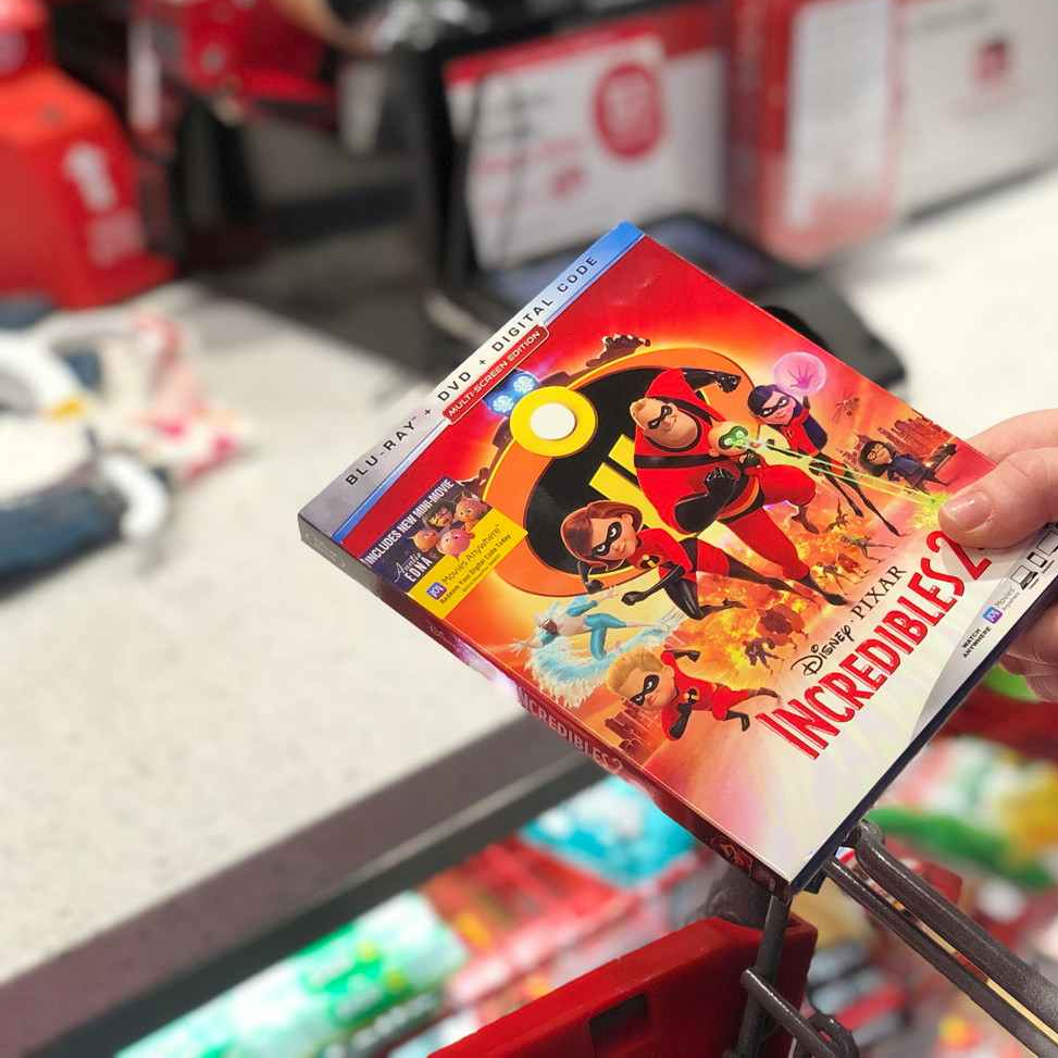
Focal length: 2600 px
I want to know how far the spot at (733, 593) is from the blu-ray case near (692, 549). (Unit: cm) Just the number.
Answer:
1.9
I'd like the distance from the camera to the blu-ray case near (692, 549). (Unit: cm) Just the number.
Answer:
79.2
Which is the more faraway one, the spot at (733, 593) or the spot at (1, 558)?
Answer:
spot at (1, 558)
